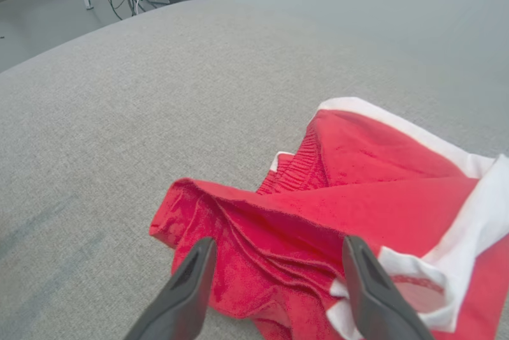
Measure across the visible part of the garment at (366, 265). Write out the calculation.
Physical span ≈ 16.7 cm
Endpoints: (169, 189), (499, 317)
Apparent span = √((499 - 169)² + (317 - 189)²) = 354 px
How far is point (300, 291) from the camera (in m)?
0.122
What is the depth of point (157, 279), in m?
0.188
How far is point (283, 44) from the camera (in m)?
0.366
